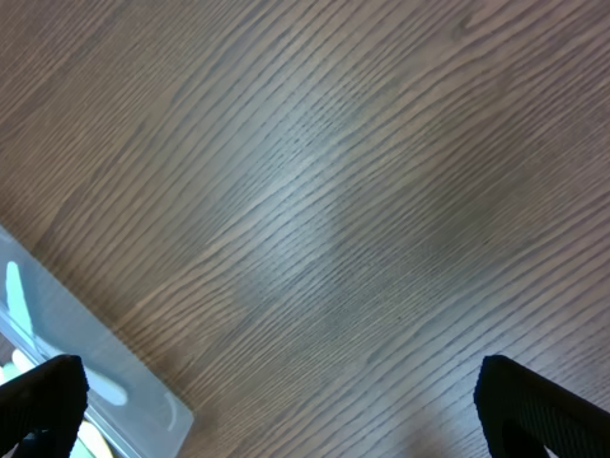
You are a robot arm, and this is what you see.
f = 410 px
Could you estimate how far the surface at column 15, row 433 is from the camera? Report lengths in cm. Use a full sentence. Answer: Seen from the camera, the surface at column 15, row 433 lies at a depth of 6.9 cm.
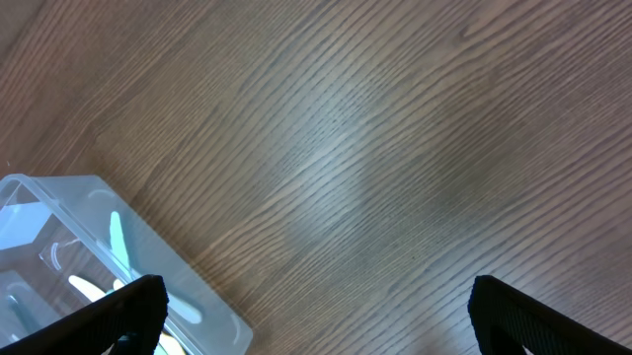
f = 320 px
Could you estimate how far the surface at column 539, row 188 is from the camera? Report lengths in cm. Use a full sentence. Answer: Seen from the camera, the surface at column 539, row 188 lies at a depth of 31.4 cm.
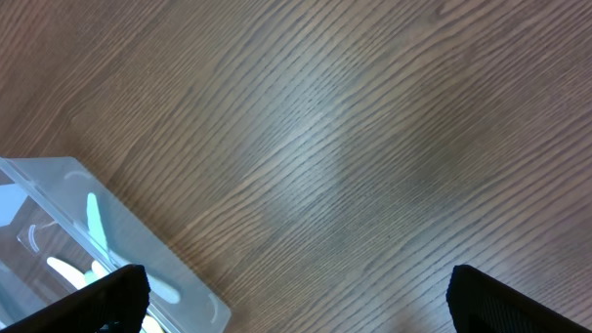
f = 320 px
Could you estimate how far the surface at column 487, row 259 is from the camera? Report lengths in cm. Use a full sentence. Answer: Seen from the camera, the surface at column 487, row 259 lies at a depth of 33.0 cm.
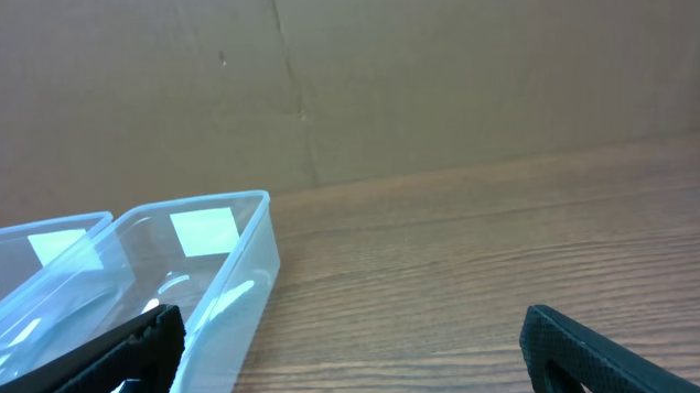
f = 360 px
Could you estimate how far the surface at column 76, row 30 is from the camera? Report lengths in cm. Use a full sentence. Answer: Seen from the camera, the surface at column 76, row 30 lies at a depth of 54.5 cm.
